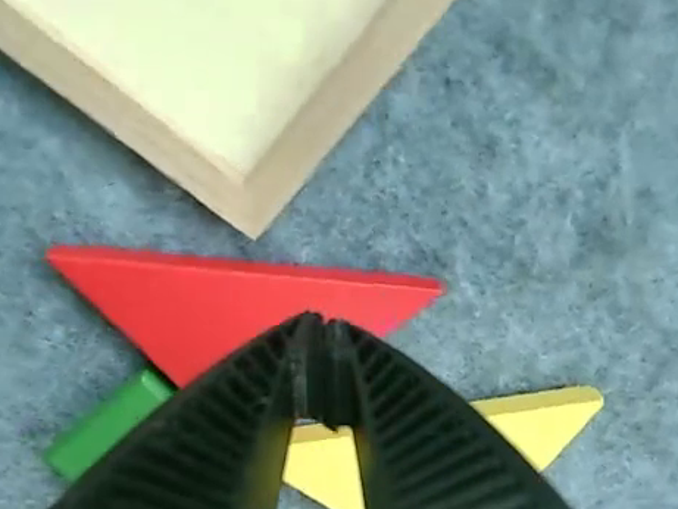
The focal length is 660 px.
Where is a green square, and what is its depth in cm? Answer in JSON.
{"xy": [102, 433], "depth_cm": 17.0}
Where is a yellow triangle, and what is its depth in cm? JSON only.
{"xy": [534, 425], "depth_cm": 17.5}
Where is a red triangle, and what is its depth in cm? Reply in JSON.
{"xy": [219, 297], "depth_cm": 16.1}
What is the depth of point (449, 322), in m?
0.176
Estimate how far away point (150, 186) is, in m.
0.161
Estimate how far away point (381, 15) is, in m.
0.148
